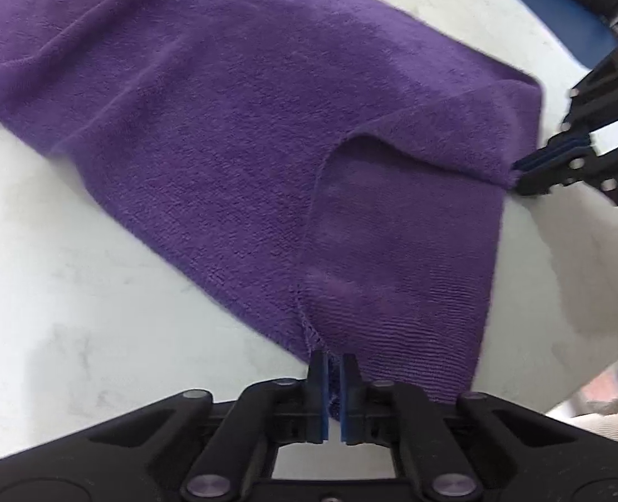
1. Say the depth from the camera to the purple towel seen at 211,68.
231 mm
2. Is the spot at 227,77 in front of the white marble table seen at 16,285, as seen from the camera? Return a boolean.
False
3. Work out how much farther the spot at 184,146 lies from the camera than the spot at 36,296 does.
48 mm
